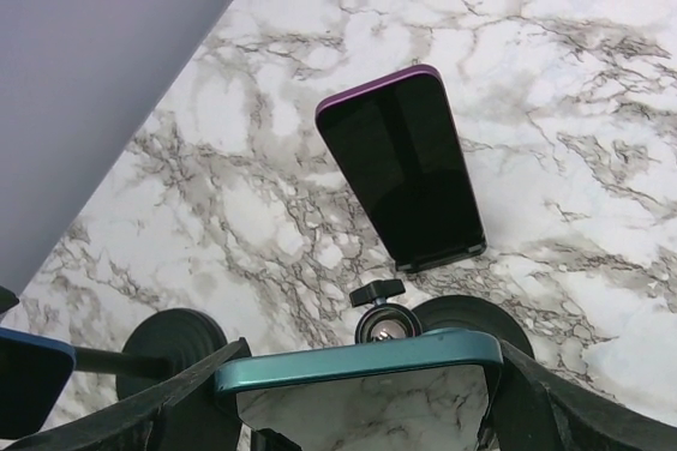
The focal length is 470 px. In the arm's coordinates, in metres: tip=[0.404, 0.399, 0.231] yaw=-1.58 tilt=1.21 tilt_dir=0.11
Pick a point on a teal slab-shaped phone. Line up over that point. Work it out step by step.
Teal slab-shaped phone: pixel (390, 407)
Going straight down, the gripper lands at: (464, 404)
Error right in the image ≈ 0.009 m (measured in the arm's xy plane; from this camera angle, the point appears left of the landing spot)
Error up in the image ≈ -0.018 m
Image right, in the arm's axes = (cos(yaw), sin(yaw)) = (cos(-1.58), sin(-1.58)) = (-0.009, -1.000)
Image up, in the arm's axes = (-sin(yaw), cos(yaw)) = (1.000, -0.009)
Move = error right * image right + error up * image up = 0.009 * (-0.009, -1.000) + (-0.018) * (1.000, -0.009) = (-0.018, -0.009) m
New position = tip + move = (0.404, 0.399) + (-0.018, -0.009) = (0.386, 0.390) m
Distance to move = sqrt((-0.018)^2 + (-0.009)^2) = 0.02012 m
Already lined up (within 0.02 m)? 0.02012 >= 0.02, so no
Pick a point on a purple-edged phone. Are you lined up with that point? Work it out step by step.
Purple-edged phone: pixel (388, 131)
Going straight down, the gripper lands at: (464, 404)
Error right in the image ≈ -0.013 m
Error up in the image ≈ 0.137 m
Image right, in the arm's axes = (cos(yaw), sin(yaw)) = (cos(-1.58), sin(-1.58)) = (-0.009, -1.000)
Image up, in the arm's axes = (-sin(yaw), cos(yaw)) = (1.000, -0.009)
Move = error right * image right + error up * image up = -0.013 * (-0.009, -1.000) + 0.137 * (1.000, -0.009) = (0.137, 0.012) m
New position = tip + move = (0.404, 0.399) + (0.137, 0.012) = (0.541, 0.411) m
Distance to move = sqrt(0.137^2 + 0.012^2) = 0.138 m
Lined up (within 0.02 m)? 0.138 >= 0.02, so no
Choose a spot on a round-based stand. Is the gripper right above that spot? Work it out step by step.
Round-based stand: pixel (183, 336)
Going straight down, the gripper lands at: (464, 404)
Error right in the image ≈ -0.241 m
Error up in the image ≈ 0.065 m
Image right, in the arm's axes = (cos(yaw), sin(yaw)) = (cos(-1.58), sin(-1.58)) = (-0.009, -1.000)
Image up, in the arm's axes = (-sin(yaw), cos(yaw)) = (1.000, -0.009)
Move = error right * image right + error up * image up = -0.241 * (-0.009, -1.000) + 0.065 * (1.000, -0.009) = (0.067, 0.240) m
New position = tip + move = (0.404, 0.399) + (0.067, 0.240) = (0.471, 0.639) m
Distance to move = sqrt(0.067^2 + 0.240^2) = 0.249 m
Lined up (within 0.02 m)? 0.249 >= 0.02, so no
